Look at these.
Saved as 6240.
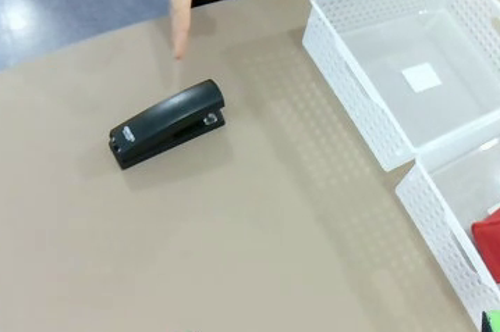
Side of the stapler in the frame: left.
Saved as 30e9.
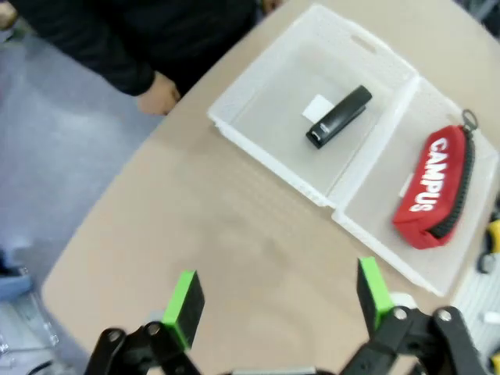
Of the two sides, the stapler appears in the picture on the right.
